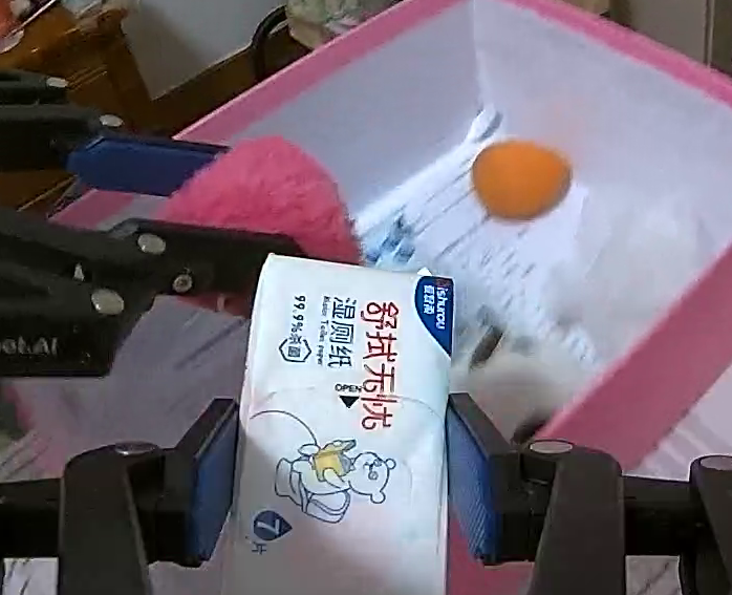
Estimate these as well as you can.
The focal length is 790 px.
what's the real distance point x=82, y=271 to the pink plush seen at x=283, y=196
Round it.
7 cm
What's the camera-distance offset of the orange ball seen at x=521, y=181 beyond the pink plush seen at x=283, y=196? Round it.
16 cm
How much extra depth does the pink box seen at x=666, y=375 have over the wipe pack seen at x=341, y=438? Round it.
11 cm
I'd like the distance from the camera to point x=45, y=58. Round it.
95 cm
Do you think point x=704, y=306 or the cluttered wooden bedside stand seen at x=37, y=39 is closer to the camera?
point x=704, y=306
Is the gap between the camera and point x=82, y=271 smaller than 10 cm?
no
